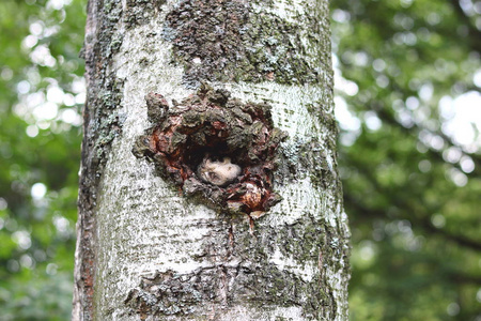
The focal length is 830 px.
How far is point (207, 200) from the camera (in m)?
0.776
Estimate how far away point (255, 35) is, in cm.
82.9
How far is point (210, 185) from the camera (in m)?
0.782
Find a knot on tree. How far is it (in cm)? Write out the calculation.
Location: (214, 149)
Opposite edges: (148, 111), (279, 196)
Size in the image = √((279 - 148)² + (196 - 111)²) = 156 px
True size ≈ 15.0 cm
Depth = focal length × true size / size in the image = 830 × 15.0 / 156 = 79.8 cm
